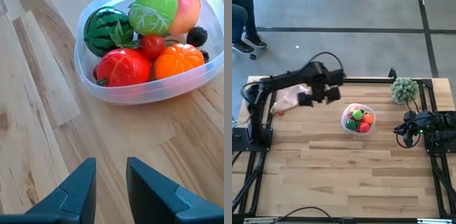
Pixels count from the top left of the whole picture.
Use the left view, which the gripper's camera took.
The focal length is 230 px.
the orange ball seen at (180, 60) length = 0.05 m
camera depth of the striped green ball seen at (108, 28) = 0.27 m
